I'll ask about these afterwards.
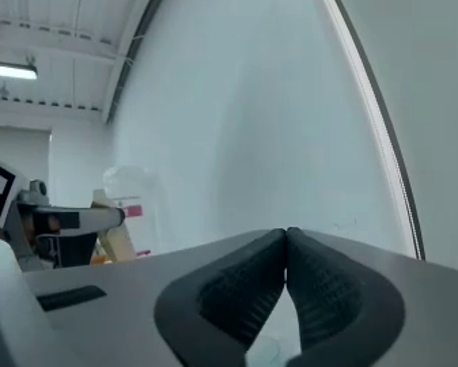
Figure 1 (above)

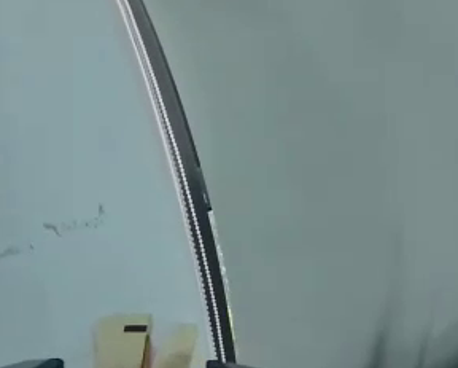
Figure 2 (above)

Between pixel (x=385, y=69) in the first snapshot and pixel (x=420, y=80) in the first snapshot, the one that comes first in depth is pixel (x=420, y=80) in the first snapshot.
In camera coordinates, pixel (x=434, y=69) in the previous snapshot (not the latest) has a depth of 24.7 centimetres.
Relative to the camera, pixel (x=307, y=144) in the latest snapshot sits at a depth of 33.5 centimetres.
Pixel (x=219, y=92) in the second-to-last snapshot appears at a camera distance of 59.6 centimetres.
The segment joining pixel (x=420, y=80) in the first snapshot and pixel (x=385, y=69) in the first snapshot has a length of 8.9 centimetres.
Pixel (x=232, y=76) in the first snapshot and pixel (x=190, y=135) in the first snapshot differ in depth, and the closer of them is pixel (x=232, y=76) in the first snapshot.
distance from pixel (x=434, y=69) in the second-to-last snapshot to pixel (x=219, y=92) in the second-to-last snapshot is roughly 58.6 centimetres
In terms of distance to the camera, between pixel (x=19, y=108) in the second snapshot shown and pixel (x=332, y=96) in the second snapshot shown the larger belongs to pixel (x=332, y=96) in the second snapshot shown.
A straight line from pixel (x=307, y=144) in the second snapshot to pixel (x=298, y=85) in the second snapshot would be 7.9 centimetres long.
